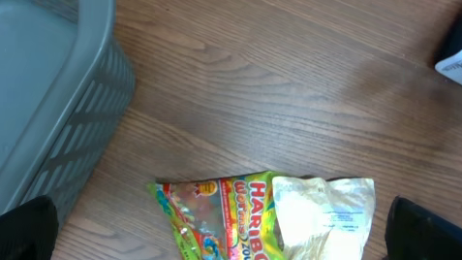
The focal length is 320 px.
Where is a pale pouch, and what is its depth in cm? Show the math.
Pixel: (323, 209)
Edges: (280, 227), (370, 227)
Span in pixels = 370 − 280 = 90 px
True span ≈ 11.1 cm
Distance from the camera = focal length × true span ÷ span in pixels = 320 × 11.1 ÷ 90 = 39.5 cm
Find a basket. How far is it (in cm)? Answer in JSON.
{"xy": [21, 80], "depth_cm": 42.6}
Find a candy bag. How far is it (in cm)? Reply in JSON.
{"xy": [220, 210], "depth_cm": 39.1}
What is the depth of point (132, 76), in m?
0.370
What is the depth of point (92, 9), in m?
0.170
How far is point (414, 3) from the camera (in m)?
0.450
